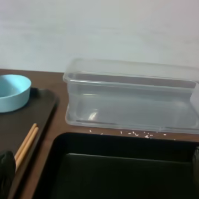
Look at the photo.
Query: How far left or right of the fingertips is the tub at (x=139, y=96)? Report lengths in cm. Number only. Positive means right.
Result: 8.1
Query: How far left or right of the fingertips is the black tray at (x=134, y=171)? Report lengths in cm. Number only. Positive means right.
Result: 5.6
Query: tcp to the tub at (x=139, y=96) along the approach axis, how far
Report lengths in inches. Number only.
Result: 10.6
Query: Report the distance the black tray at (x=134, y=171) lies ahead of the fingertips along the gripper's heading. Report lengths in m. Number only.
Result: 0.142
